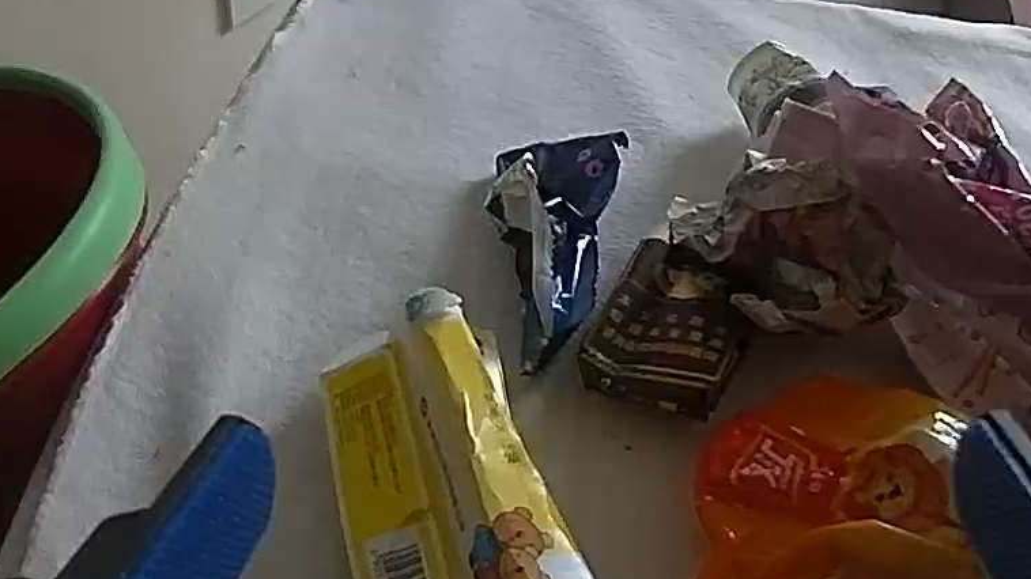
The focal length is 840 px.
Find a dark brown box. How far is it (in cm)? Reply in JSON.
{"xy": [661, 343], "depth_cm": 28.6}
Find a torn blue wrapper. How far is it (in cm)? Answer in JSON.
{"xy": [552, 245], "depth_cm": 27.5}
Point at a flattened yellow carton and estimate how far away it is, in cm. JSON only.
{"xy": [450, 499], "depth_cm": 20.9}
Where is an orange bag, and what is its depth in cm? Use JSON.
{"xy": [829, 503], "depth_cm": 23.3}
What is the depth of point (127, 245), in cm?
28.6
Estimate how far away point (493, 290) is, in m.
0.325
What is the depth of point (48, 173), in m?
0.366
